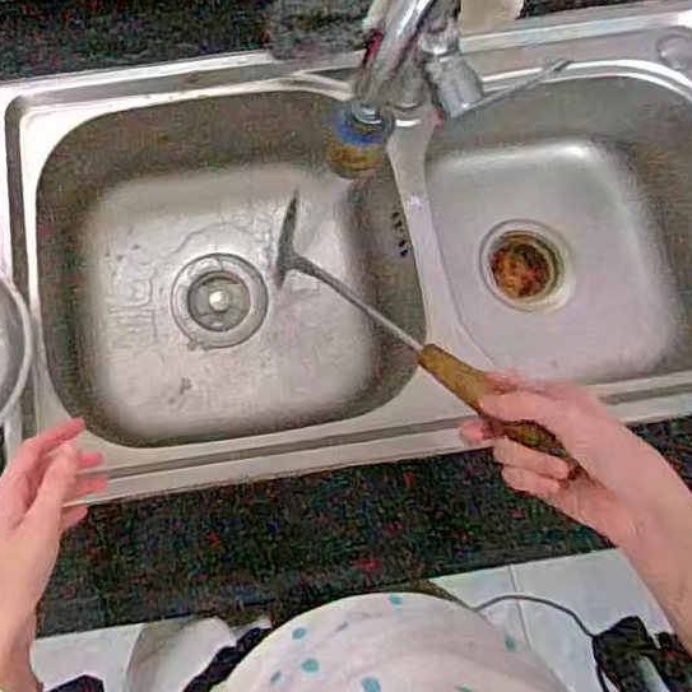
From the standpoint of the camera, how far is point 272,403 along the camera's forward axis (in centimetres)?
82.5

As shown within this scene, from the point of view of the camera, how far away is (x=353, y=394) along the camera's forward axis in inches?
32.28

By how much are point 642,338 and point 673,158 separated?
197mm

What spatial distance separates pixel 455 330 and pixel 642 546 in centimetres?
29.1

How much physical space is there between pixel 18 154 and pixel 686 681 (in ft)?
2.068

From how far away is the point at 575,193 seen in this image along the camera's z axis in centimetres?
89.4

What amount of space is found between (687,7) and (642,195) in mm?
201

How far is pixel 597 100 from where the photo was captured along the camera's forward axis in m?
0.844

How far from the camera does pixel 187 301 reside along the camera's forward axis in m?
0.842

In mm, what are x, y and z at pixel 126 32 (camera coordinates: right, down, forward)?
(-221, -318, 671)

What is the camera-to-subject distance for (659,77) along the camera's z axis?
2.642 feet

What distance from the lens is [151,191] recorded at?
0.827 meters

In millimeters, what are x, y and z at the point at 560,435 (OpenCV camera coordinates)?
(117, 46, 457)

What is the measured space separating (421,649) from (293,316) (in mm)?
445

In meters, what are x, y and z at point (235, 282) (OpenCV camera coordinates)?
(-0.136, -0.080, 0.854)

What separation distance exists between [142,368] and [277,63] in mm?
368

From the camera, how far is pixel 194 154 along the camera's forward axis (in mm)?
828

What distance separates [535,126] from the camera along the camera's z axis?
0.873 meters
